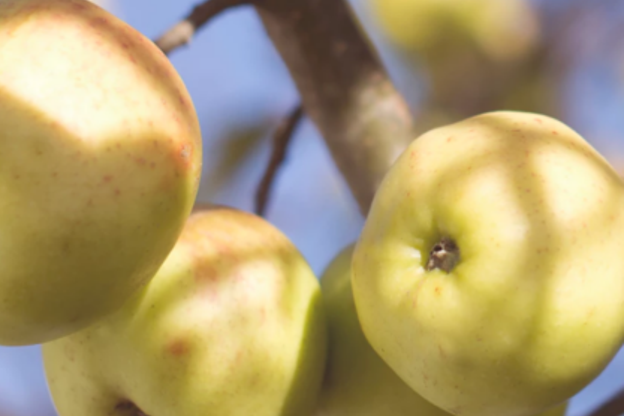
Query: From the viewpoint of this shot, is the green apple seen at (32, 169) under 14 cm away?
Result: No.
Query: In this picture, how far from the camera is the thin twig seen at (277, 157)?
Result: 38.6 cm.
Query: How far does the camera sit from point (564, 235)?
Result: 27.3 cm.
Query: So how far is the thin twig seen at (277, 157) from the green apple seen at (32, 169)?
Result: 12.7 cm.
Query: What's the depth of point (454, 228) in this frame?
Result: 28.2 cm.
Query: Estimate the true distance between point (564, 235) and point (172, 204).
Result: 7.8 cm.
